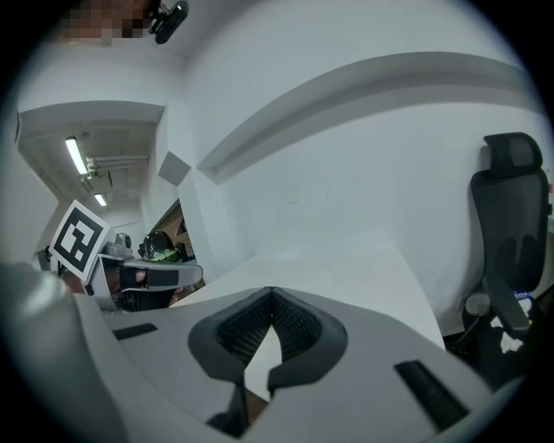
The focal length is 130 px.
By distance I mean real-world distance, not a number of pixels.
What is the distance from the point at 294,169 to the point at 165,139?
934 millimetres

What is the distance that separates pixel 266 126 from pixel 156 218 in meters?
2.724

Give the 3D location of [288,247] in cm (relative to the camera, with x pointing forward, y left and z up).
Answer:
(72.5, -6.9, -14.2)

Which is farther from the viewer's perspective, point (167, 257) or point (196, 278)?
point (167, 257)

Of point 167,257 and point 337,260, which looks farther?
point 167,257

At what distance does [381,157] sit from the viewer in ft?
1.313

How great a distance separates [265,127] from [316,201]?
0.475 meters

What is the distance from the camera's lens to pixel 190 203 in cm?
88.7

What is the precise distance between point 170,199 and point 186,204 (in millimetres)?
692

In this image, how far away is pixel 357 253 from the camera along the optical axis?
50.7 cm

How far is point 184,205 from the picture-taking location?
0.964m

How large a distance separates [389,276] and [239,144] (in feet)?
3.102

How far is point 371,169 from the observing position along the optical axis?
0.432 m

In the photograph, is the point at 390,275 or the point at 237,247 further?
the point at 237,247

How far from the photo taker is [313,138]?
520 mm

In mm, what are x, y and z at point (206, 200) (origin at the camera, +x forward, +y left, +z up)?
(855, 494, 153)

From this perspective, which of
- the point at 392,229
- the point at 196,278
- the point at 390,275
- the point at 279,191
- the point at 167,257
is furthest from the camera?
the point at 167,257

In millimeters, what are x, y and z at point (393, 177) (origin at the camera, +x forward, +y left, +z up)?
(394, -454, 171)

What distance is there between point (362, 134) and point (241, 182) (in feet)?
2.281

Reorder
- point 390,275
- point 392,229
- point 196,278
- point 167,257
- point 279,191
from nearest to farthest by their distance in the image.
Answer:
point 196,278
point 390,275
point 392,229
point 279,191
point 167,257

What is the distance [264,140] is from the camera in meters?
0.652

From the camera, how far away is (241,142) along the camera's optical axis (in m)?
0.698

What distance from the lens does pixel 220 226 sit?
91.3 centimetres
